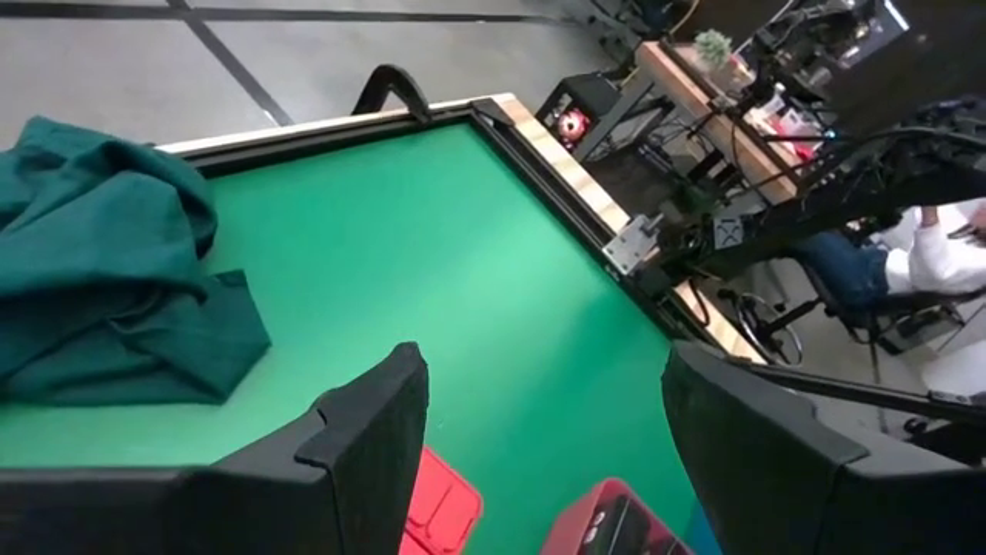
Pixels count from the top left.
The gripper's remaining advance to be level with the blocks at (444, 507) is 14.0 cm.
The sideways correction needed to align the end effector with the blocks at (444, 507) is 4.3 cm left.
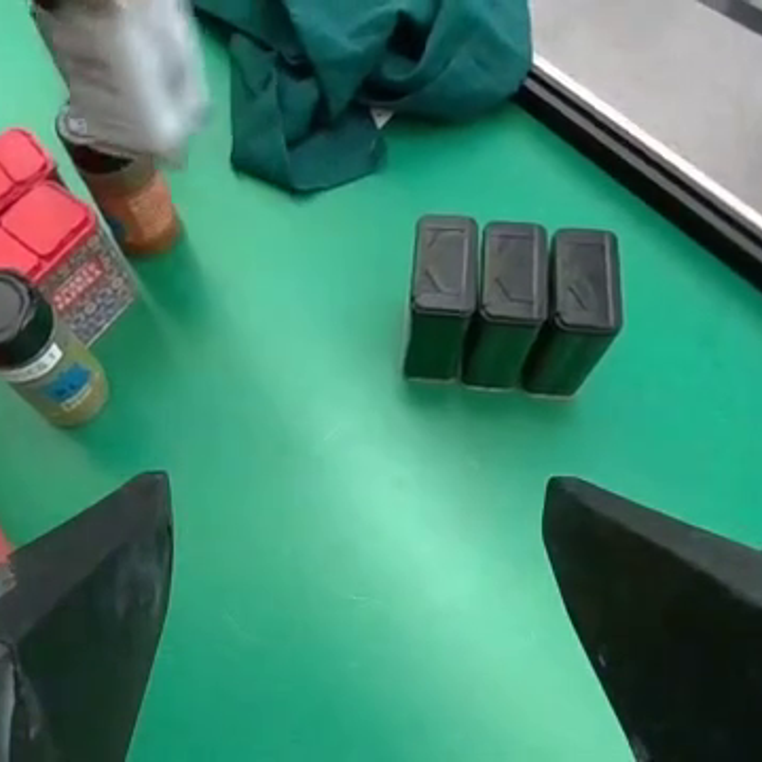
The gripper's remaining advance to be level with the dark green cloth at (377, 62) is 39.3 cm.
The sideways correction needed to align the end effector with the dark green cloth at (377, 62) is 4.0 cm right.
